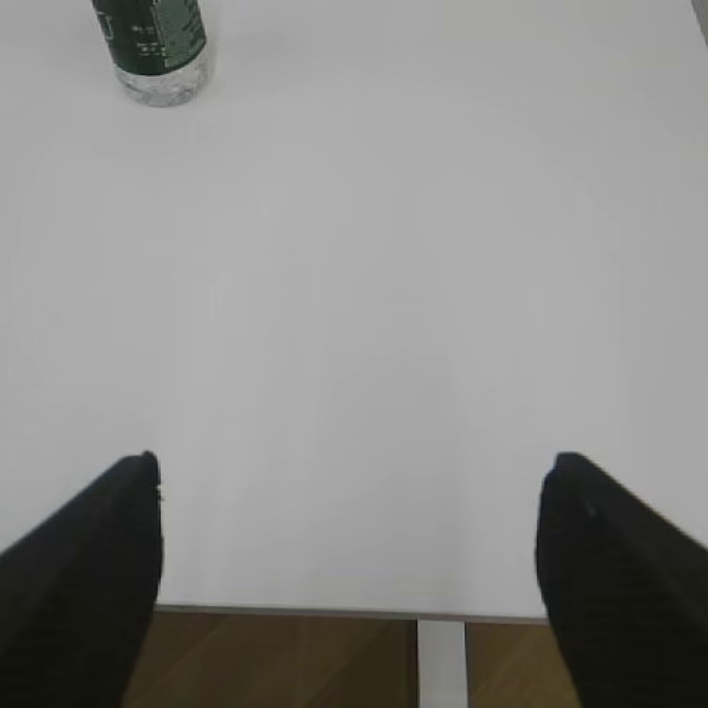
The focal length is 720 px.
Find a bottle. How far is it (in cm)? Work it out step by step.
Location: (151, 44)
Edges: (111, 57), (207, 38)
Size in pixels = √((207 - 111)² + (57 - 38)²) = 98 px
Physical size ≈ 5.6 cm
Depth = focal length × physical size / size in pixels = 720 × 5.6 / 98 = 41.1 cm
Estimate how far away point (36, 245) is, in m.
0.397
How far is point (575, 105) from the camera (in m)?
0.476
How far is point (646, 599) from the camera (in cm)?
8.6
